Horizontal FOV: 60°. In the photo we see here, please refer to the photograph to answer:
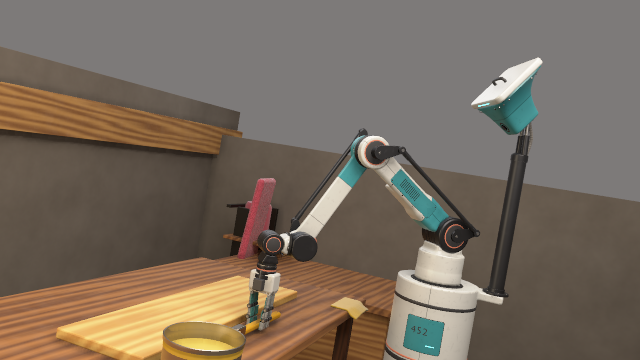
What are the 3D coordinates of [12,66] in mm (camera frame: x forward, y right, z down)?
(2441, -1361, -502)

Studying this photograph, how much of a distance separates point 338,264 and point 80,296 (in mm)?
2126

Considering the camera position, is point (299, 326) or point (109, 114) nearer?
point (299, 326)

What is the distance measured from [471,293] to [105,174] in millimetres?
2136

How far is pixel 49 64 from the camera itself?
2619mm

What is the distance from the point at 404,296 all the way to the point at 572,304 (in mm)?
1762

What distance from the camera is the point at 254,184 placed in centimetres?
394.8

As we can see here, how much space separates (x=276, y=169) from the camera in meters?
3.889

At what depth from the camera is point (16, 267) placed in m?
2.639

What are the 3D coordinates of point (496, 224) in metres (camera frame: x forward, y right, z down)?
(3.357, 1.074, 0.271)

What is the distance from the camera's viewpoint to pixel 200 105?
3823 millimetres

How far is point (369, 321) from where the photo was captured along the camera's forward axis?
2.825 metres

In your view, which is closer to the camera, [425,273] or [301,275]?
[425,273]

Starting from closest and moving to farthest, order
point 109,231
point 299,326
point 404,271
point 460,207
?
point 299,326
point 404,271
point 109,231
point 460,207

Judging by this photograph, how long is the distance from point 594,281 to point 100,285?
2.650m

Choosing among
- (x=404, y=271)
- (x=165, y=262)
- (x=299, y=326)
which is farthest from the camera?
(x=165, y=262)

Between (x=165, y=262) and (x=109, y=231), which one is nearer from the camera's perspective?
(x=109, y=231)

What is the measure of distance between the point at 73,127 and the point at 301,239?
1622 millimetres

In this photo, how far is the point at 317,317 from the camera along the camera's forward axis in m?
2.001

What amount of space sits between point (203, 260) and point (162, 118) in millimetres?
1153

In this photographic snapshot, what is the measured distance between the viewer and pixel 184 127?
3.610 meters

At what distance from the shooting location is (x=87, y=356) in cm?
135.3

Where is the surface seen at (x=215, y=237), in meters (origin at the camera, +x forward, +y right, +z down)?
(4.054, -0.768, 0.422)
